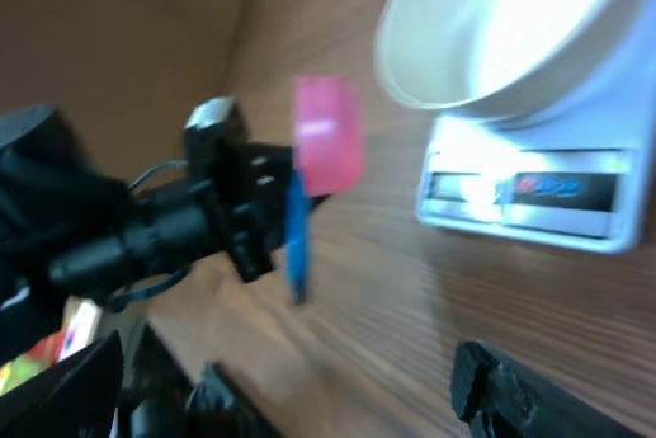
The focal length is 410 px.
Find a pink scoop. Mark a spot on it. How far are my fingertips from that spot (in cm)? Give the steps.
Where the fingertips would meet: at (293, 359), depth ≈ 9.5 cm
Pink scoop: at (328, 128), depth ≈ 22.5 cm
Ahead = object depth − fingertip depth = 22.5 − 9.5 = 13.0 cm
Right of the fingertips ≈ 1.9 cm
Down from the fingertips ≈ -7.8 cm
Distance = √(ahead² + right² + down²) = √(13.0² + 1.9² + (-7.8)²) = 15.3 cm
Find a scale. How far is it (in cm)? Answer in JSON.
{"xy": [542, 182], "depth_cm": 27.5}
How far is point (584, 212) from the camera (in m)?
0.250
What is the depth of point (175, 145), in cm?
92.1
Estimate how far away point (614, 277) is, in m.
0.245
